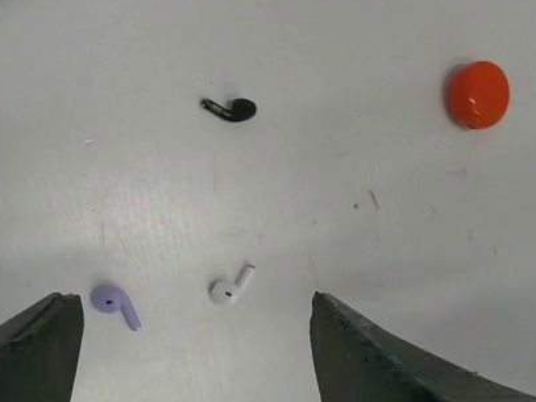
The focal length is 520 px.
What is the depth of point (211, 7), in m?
0.31
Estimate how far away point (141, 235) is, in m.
0.30
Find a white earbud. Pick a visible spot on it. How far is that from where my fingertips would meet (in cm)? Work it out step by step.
Where the fingertips would meet: at (193, 302), depth ≈ 14.9 cm
White earbud: at (225, 293), depth ≈ 31.7 cm
Ahead = object depth - fingertip depth = 31.7 - 14.9 = 16.8 cm
Right of the fingertips ≈ 2.0 cm
Down from the fingertips ≈ 1.5 cm
Straight-line distance = √(ahead² + right² + down²) = √(16.8² + 2.0² + 1.5²) = 17.0 cm
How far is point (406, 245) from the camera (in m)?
0.37
